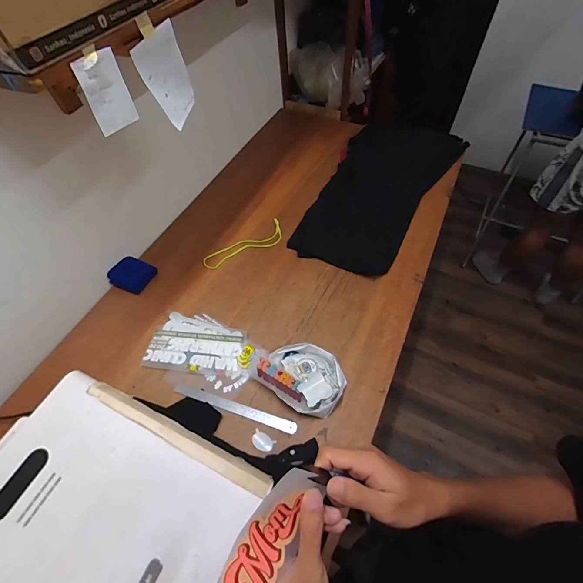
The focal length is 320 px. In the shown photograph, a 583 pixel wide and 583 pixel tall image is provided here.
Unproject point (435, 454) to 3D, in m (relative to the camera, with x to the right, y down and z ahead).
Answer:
(0.649, 0.735, 1.450)

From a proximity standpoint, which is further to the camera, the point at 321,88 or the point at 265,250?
the point at 321,88

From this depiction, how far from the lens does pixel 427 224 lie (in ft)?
3.763

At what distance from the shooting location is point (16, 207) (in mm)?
815

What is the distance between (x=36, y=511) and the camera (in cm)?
56.7

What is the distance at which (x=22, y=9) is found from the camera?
0.395 metres

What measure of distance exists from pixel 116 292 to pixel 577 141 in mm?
1870

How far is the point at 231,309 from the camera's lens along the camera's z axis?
3.313 ft

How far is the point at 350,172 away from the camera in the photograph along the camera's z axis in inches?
50.88

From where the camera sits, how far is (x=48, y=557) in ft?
1.742

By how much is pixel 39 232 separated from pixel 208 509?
32.30 inches

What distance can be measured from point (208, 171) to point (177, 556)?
129.2 cm

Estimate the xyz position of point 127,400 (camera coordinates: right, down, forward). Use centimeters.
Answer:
(-34.7, 23.1, 68.1)

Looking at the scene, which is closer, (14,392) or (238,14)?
(14,392)

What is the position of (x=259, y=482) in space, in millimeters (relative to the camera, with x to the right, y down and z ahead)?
(-58, 349, 589)

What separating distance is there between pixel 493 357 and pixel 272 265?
1.386m

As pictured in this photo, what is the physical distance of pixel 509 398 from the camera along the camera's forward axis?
158.4 cm

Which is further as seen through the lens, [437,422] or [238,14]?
[437,422]

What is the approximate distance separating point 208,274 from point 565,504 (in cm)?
96.6

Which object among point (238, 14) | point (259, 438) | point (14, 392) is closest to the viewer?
point (259, 438)

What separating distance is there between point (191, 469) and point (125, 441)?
14.8 cm

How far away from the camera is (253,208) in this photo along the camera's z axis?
4.134 feet

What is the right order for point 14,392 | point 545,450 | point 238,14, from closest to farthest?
point 14,392, point 238,14, point 545,450
